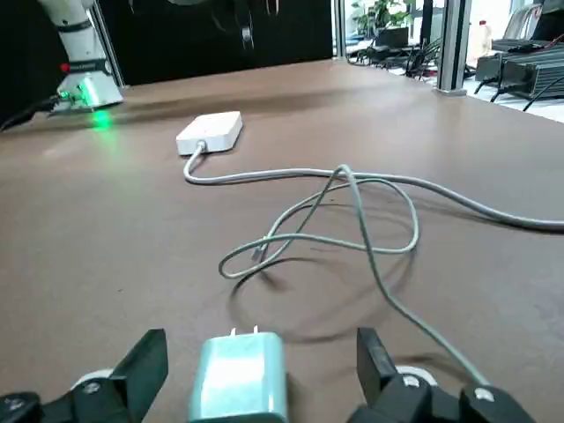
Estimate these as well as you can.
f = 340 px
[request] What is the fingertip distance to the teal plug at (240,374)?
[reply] 2.1 centimeters.
